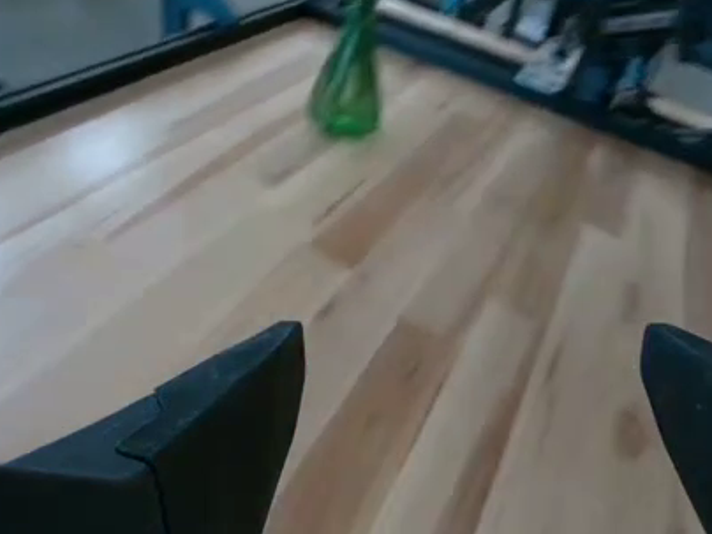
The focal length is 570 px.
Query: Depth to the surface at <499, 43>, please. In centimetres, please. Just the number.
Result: 74.9
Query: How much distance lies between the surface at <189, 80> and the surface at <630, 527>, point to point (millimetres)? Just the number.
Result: 520
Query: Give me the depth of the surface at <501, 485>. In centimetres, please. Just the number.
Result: 28.7
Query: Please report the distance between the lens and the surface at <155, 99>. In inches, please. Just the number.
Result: 20.9
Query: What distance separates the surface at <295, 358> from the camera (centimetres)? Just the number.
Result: 10.2
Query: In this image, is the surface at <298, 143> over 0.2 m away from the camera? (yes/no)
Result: Yes
